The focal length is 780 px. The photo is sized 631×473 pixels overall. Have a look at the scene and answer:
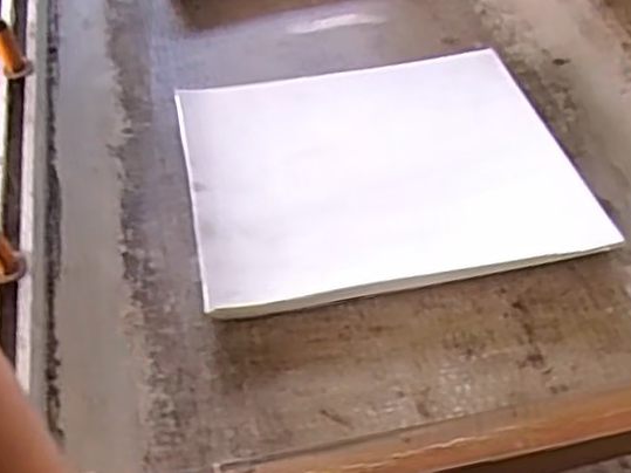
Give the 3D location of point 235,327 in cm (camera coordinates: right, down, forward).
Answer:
(-4.9, 5.6, 48.4)

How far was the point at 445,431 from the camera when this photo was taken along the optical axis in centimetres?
39.1

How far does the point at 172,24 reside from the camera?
2.269ft

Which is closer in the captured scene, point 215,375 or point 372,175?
point 215,375

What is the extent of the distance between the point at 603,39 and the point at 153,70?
38.3 cm

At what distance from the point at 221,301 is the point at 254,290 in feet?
0.070

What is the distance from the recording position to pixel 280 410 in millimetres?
450

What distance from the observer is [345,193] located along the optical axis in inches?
21.04

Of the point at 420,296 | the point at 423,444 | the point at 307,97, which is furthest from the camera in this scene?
the point at 307,97

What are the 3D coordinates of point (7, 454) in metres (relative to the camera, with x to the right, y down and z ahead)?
(-0.118, 0.084, 0.305)

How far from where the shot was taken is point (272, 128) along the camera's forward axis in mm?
579

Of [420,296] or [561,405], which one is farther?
[420,296]

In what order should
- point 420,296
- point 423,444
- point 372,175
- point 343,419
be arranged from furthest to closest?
point 372,175, point 420,296, point 343,419, point 423,444

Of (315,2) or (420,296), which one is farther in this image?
(315,2)

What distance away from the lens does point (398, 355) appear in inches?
18.50

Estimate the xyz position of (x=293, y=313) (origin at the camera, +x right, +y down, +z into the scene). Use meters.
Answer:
(-0.014, 0.048, 0.486)

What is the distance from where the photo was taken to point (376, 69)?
0.635 metres

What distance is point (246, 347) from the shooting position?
0.476 meters

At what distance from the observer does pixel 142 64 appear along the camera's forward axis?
2.133 feet

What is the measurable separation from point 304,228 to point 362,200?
0.148 feet

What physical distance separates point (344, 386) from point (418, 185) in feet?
0.516

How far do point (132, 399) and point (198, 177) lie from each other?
0.540 ft

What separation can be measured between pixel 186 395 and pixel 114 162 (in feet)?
0.667
